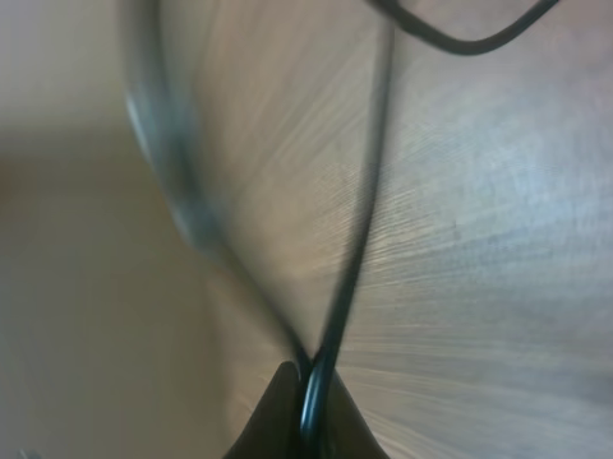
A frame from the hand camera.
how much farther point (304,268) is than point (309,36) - 6.7 cm
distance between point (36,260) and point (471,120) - 81.2 cm
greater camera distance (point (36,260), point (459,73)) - Point (36,260)
